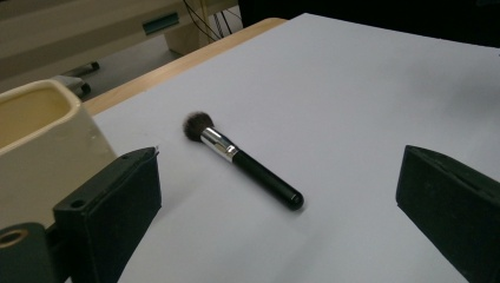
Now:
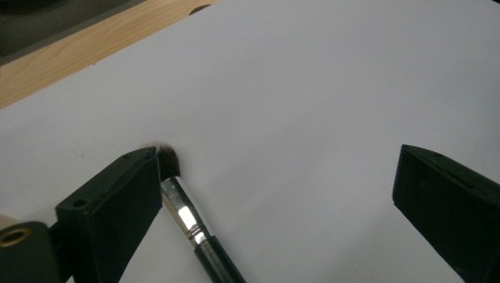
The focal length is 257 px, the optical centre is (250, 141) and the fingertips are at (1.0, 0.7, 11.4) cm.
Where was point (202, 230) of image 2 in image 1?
[232, 146]
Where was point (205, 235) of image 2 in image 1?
[236, 148]
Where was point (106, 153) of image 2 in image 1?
[162, 130]
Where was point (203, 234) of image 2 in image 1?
[234, 148]
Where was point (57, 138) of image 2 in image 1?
[126, 128]
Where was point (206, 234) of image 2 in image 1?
[236, 147]
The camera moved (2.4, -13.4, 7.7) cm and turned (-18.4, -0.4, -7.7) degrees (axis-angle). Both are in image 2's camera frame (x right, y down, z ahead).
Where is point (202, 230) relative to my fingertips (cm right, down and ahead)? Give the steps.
Match in image 1: (232, 146)
Lens distortion: small
With the camera's turn undone = (232, 146) rotated by (18.4, 0.4, 7.7) degrees = (238, 59)
Shift in y = 59 − 230 = -171 px
Pixels from centre = 59 − 141 = -82 px
Depth = (focal length × move down − pixels from centre × move ahead) / shift = (257 × (-13.4) − (-82) × 7.7) / (-171) = (-3443.8 − (-631.4)) / (-171) = -2812.4 / (-171) = 16.4 cm
Right of the camera = (x − centre x) × depth / focal length = (202 − 250) × 16.4 / 257 = -3.1 cm
Down from the camera = (y − centre y) × depth / focal length = (230 − 141) × 16.4 / 257 = 5.7 cm
Offset = (right, down, depth) − fingertips = (-3.1, 5.7, 16.4) − (1.0, 0.7, 11.4) = (-4.1, 5.0, 5.0) cm
If I closed now, would that point be between the fingertips? no
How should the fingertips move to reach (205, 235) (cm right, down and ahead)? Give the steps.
Match in image 1: (236, 148)
Lens distortion: small
With the camera's turn undone = (236, 148) rotated by (18.4, 0.4, 7.7) degrees = (242, 62)
Shift in y = 62 − 235 = -173 px
Pixels from centre = 62 − 141 = -79 px
Depth = (focal length × move down − pixels from centre × move ahead) / shift = (257 × (-13.4) − (-79) × 7.7) / (-173) = (-3443.8 − (-608.3)) / (-173) = -2835.5 / (-173) = 16.4 cm
Right of the camera = (x − centre x) × depth / focal length = (205 − 250) × 16.4 / 257 = -2.9 cm
Down from the camera = (y − centre y) × depth / focal length = (235 − 141) × 16.4 / 257 = 6.0 cm
Offset = (right, down, depth) − fingertips = (-2.9, 6.0, 16.4) − (1.0, 0.7, 11.4) = (-3.9, 5.3, 5.0) cm
If I closed now, would that point be between the fingertips? no
